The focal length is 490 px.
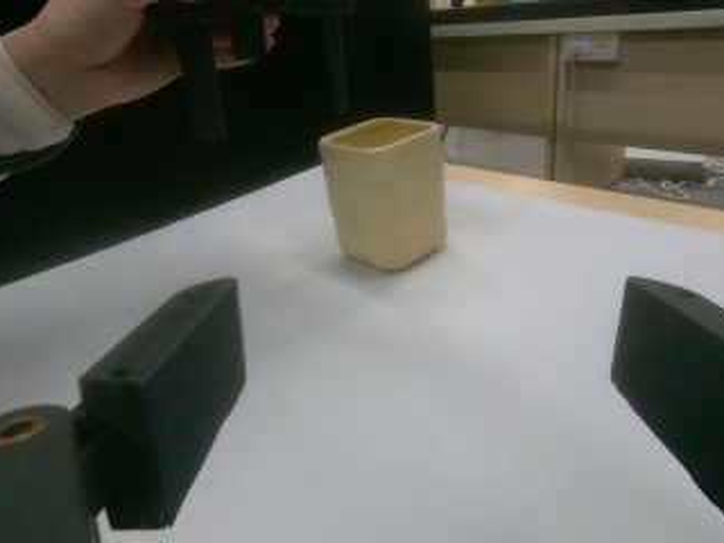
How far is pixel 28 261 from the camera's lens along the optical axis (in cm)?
101.6

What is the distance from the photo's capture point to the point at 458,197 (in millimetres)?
540

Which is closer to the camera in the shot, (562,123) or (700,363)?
(700,363)

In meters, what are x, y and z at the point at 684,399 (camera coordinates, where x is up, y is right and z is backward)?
(-0.022, 0.057, -0.083)

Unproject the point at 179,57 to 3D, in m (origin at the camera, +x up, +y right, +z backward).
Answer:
(0.150, -0.127, -0.349)

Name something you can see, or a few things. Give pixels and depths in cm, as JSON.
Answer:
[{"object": "cup", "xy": [383, 193], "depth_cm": 38.1}]

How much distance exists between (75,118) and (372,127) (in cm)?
22.9

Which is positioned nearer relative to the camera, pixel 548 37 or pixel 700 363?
pixel 700 363

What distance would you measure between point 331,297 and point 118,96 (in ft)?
0.685

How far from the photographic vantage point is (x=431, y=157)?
0.393m

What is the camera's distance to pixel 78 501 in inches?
2.02

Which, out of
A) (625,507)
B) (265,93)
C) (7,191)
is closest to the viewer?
(625,507)

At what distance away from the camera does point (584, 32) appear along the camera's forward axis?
1.487 m

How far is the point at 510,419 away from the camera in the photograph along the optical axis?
0.871 feet

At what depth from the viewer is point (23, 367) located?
1.237 feet

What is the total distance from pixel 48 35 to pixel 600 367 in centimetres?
38.8

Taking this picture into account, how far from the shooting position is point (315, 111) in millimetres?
1294

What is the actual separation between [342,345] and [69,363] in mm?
208
